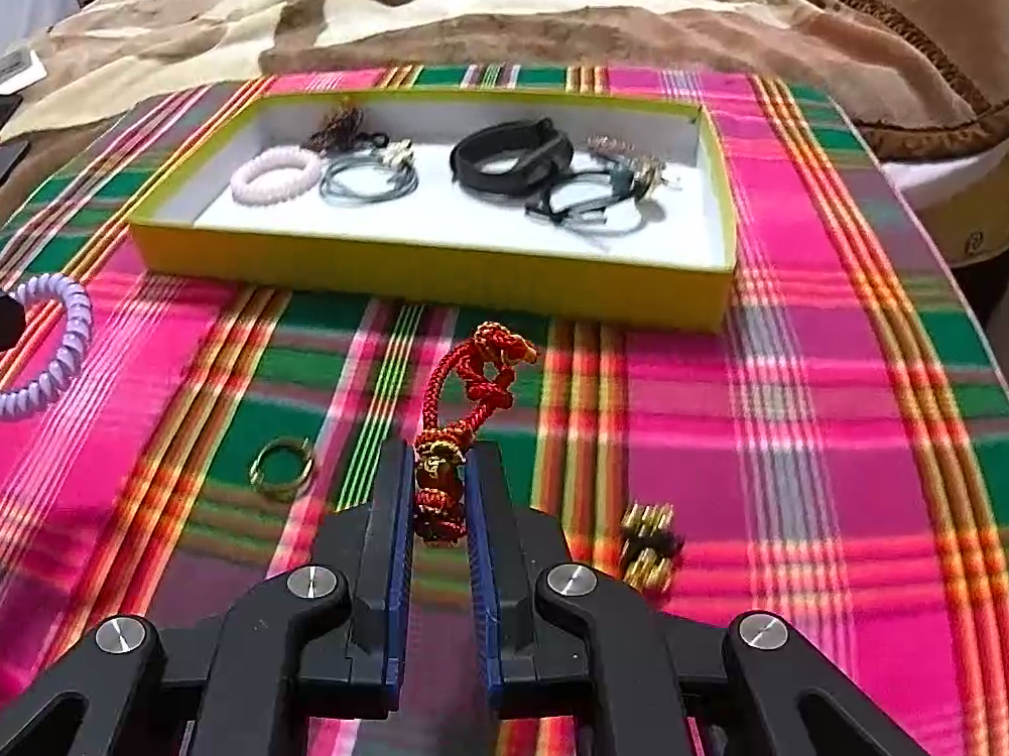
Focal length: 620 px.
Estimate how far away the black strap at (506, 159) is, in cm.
32.8
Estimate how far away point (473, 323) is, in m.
0.249
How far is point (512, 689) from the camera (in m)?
0.060
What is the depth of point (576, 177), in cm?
32.1
